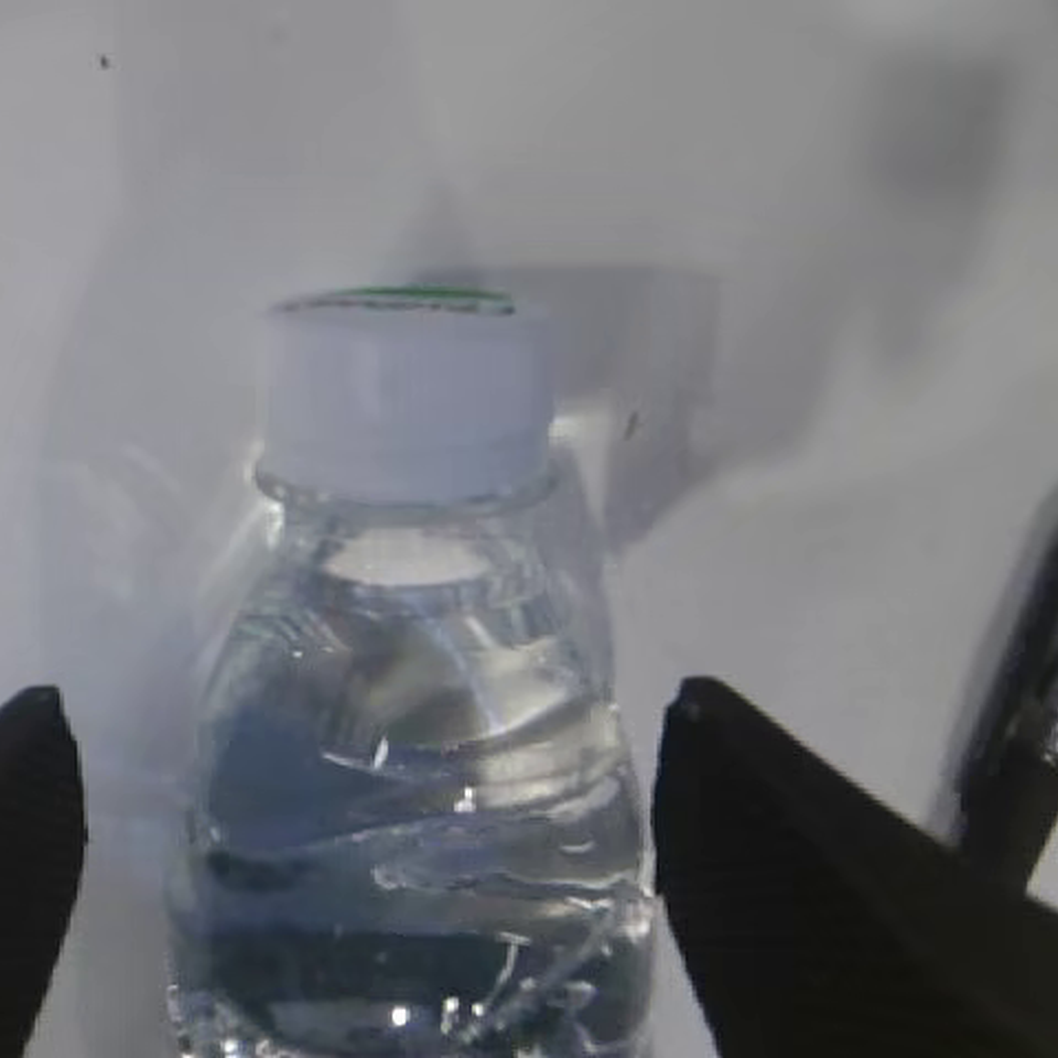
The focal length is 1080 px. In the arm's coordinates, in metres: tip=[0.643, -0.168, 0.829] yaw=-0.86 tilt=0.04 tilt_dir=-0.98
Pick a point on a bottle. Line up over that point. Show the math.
Bottle: pixel (411, 865)
Going straight down, the gripper lands at: (349, 566)
Gap right in the picture ≈ 0.007 m
Gap up in the picture ≈ -0.041 m
Picture right, in the arm's axes = (cos(yaw), sin(yaw)) = (cos(-0.86), sin(-0.86)) = (0.652, -0.758)
Picture up, in the arm's axes = (-sin(yaw), cos(yaw)) = (0.758, 0.652)
Move = gap right * picture right + gap up * picture up = 0.007 * (0.652, -0.758) + (-0.041) * (0.758, 0.652) = (-0.027, -0.032) m
Target = tip + move = (0.643, -0.168) + (-0.027, -0.032) = (0.616, -0.200) m
Length of the move = sqrt((-0.027)^2 + (-0.032)^2) = 0.042 m
Lined up before the move (within 0.02 m)? 0.042 >= 0.02, so no
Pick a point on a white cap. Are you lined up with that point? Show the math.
White cap: pixel (406, 391)
Going straight down, the gripper lands at: (349, 566)
Gap right in the picture ≈ 0.008 m
Gap up in the picture ≈ 0.025 m
Picture right, in the arm's axes = (cos(yaw), sin(yaw)) = (cos(-0.86), sin(-0.86)) = (0.652, -0.758)
Picture up, in the arm's axes = (-sin(yaw), cos(yaw)) = (0.758, 0.652)
Move = gap right * picture right + gap up * picture up = 0.008 * (0.652, -0.758) + 0.025 * (0.758, 0.652) = (0.024, 0.010) m
Target = tip + move = (0.643, -0.168) + (0.024, 0.010) = (0.667, -0.158) m
Length of the move = sqrt(0.024^2 + 0.010^2) = 0.026 m
Lined up (within 0.02 m)? 0.026 >= 0.02, so no
